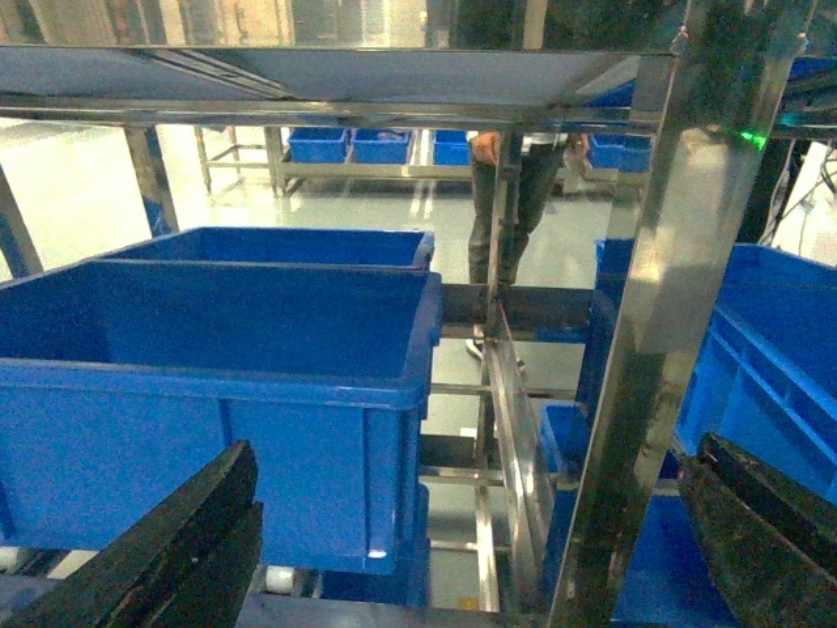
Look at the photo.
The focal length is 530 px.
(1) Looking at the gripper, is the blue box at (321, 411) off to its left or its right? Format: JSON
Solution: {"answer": "left"}
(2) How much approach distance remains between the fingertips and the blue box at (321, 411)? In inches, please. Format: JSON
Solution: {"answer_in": 8.2}
